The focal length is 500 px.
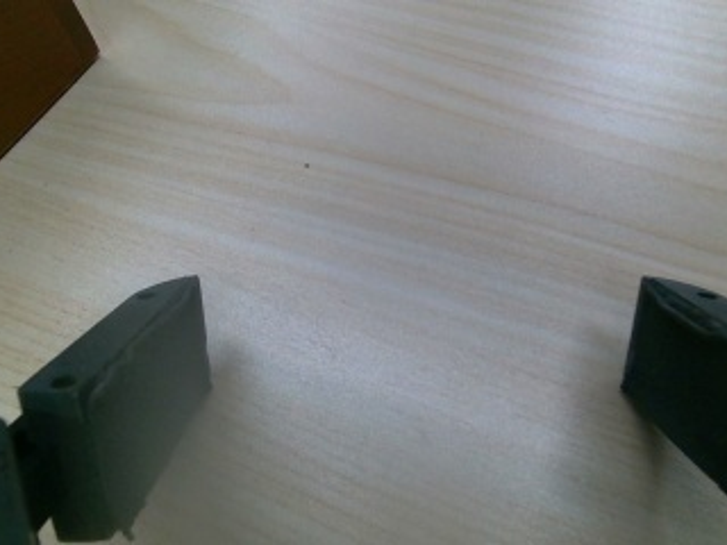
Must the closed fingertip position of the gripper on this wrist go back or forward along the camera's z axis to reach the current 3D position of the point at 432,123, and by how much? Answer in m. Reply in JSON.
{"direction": "forward", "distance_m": 0.026}

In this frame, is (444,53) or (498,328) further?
(444,53)

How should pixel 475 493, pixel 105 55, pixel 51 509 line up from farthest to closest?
pixel 105 55 → pixel 475 493 → pixel 51 509

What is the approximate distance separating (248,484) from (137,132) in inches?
3.95

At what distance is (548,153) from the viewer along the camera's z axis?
13.2 centimetres

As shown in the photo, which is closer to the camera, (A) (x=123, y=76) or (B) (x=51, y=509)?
(B) (x=51, y=509)

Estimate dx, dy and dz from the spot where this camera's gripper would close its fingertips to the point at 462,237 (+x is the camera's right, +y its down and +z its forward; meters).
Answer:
(0.014, -0.015, 0.009)

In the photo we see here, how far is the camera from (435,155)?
13.3 cm

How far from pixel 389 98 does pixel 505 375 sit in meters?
0.085

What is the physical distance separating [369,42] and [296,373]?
107mm

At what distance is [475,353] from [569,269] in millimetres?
31

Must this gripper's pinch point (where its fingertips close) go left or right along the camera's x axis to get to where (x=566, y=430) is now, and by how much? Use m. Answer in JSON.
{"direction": "right", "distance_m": 0.030}

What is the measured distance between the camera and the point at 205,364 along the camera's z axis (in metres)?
0.095

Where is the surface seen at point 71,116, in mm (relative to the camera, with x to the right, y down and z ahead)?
(-84, -45, 143)

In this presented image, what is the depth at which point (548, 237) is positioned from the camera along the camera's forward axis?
0.120 m

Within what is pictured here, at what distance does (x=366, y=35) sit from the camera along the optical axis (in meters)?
0.155

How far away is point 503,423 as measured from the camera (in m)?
0.100

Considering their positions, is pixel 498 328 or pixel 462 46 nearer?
pixel 498 328

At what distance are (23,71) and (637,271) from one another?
16.5cm

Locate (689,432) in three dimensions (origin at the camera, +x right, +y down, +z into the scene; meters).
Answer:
(0.050, 0.025, 0.075)

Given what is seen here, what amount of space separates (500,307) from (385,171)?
1.86 inches

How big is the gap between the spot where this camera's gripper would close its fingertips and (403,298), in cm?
0.2

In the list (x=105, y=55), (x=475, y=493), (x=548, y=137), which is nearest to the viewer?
(x=475, y=493)

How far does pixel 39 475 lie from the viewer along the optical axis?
0.060 m

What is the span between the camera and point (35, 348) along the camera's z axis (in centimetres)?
11.2

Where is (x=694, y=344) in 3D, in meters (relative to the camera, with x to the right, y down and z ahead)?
(0.049, 0.011, 0.072)

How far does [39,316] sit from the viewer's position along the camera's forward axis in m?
0.115
